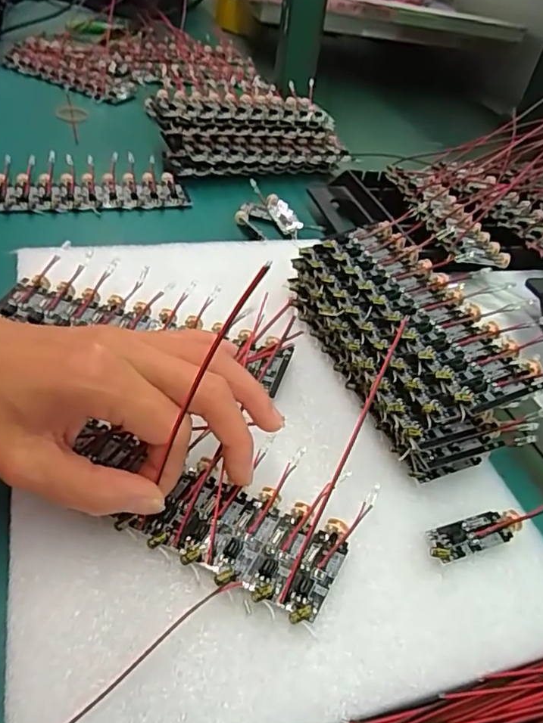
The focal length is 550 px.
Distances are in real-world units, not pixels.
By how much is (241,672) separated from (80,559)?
2.96 inches

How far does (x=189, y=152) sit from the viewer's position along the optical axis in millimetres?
499

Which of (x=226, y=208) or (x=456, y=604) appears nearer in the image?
(x=456, y=604)

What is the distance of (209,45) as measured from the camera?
0.810m

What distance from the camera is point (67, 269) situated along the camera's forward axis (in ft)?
1.109

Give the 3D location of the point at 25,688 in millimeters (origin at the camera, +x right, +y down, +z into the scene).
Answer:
(-79, 106, 171)

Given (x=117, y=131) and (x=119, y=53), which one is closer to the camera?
(x=117, y=131)

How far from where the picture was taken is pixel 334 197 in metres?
0.480

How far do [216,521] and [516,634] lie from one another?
12.6 centimetres

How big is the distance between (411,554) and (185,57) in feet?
2.434

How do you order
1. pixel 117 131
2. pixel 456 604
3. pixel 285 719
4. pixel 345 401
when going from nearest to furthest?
pixel 285 719 < pixel 456 604 < pixel 345 401 < pixel 117 131

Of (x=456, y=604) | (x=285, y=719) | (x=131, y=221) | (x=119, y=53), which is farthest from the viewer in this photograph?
(x=119, y=53)

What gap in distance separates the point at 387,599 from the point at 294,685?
50mm

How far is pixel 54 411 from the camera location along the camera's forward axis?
187mm

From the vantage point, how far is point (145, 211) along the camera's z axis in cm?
45.2

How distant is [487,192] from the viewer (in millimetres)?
465

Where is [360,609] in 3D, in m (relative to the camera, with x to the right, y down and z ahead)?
(0.035, 0.096, 0.201)

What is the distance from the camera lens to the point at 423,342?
0.903ft

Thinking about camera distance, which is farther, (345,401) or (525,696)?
(345,401)

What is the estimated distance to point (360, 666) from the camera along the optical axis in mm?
184

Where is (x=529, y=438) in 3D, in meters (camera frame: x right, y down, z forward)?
(0.130, 0.039, 0.266)

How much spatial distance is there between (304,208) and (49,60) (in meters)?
0.406

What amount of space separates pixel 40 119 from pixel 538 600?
0.684 m
